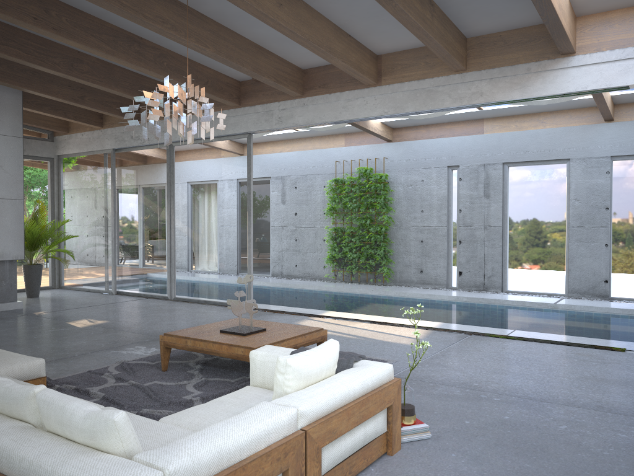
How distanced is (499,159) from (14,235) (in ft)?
28.1

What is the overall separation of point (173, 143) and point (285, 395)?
7568 mm

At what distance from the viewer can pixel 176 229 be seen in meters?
9.52

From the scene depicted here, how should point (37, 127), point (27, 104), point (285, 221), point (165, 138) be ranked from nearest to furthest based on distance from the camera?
point (165, 138) → point (27, 104) → point (37, 127) → point (285, 221)

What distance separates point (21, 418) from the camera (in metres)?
2.26

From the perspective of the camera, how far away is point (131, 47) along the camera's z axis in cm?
676

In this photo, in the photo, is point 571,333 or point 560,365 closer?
point 560,365

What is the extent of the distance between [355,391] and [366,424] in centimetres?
24

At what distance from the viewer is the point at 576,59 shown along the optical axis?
5.82 metres

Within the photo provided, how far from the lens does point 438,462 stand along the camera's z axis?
3053 millimetres

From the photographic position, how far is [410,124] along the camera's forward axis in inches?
451

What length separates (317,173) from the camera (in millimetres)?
12804

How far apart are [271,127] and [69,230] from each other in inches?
216

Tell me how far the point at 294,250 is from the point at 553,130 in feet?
20.5

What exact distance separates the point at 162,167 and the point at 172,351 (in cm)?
483

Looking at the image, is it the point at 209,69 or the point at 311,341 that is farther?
the point at 209,69

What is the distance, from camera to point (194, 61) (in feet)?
25.0

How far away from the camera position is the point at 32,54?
22.7 ft

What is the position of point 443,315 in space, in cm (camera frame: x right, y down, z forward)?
(193, 118, 837)

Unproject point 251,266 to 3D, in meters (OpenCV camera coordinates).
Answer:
(-1.03, 0.45, 8.58)

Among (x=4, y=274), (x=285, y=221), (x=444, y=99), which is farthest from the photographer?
(x=285, y=221)

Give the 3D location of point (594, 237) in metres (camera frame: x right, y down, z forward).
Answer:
(4.87, -0.01, 9.62)

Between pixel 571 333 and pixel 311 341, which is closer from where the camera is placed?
pixel 311 341
